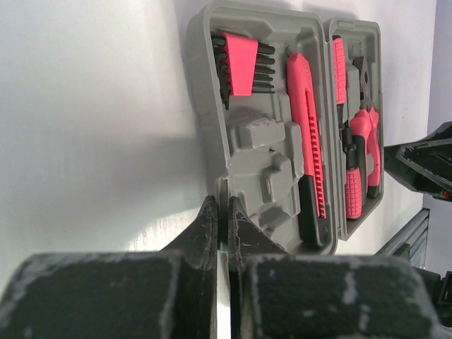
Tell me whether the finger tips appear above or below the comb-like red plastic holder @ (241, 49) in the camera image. Below
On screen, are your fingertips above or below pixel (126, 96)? Below
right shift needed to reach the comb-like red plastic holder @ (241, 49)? Yep
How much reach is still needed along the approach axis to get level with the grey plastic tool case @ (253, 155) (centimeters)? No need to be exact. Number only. 4
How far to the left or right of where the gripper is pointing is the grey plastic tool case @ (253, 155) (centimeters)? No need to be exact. right: 2
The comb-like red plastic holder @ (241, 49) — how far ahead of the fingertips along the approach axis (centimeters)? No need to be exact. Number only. 8
